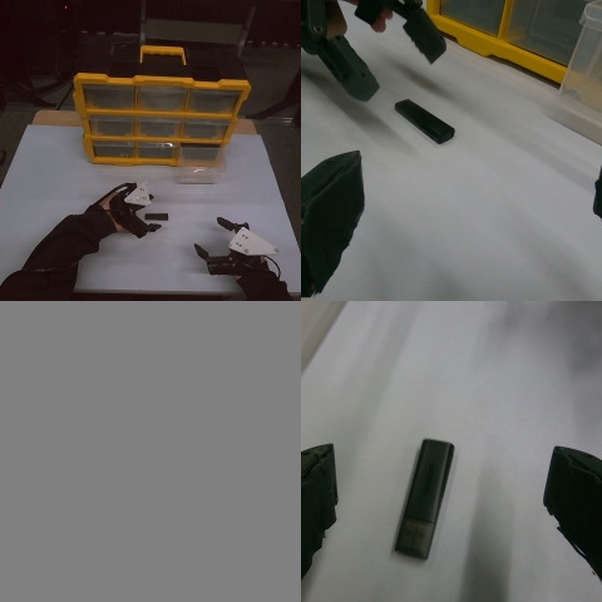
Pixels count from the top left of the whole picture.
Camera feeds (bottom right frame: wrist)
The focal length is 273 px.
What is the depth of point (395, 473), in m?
0.151
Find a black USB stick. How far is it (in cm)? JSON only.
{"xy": [427, 495], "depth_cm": 13.5}
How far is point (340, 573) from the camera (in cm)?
12.6
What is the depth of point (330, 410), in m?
0.176
